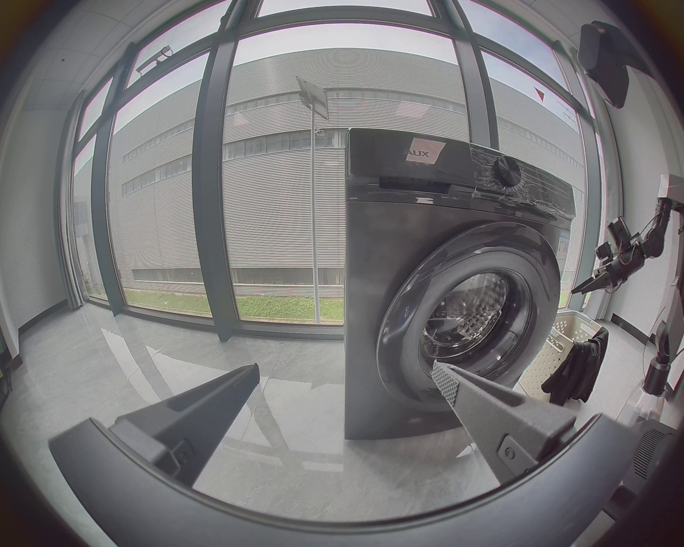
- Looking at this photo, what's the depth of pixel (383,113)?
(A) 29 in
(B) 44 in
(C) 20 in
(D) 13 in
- A
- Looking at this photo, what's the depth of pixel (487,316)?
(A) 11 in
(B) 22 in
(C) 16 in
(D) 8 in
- C
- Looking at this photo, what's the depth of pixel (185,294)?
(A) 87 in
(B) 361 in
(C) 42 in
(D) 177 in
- C
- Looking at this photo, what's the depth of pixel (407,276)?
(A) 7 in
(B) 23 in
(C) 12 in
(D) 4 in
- C
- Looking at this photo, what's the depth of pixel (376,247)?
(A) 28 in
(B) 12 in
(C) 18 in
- B
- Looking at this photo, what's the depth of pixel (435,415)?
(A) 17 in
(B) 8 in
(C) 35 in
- A
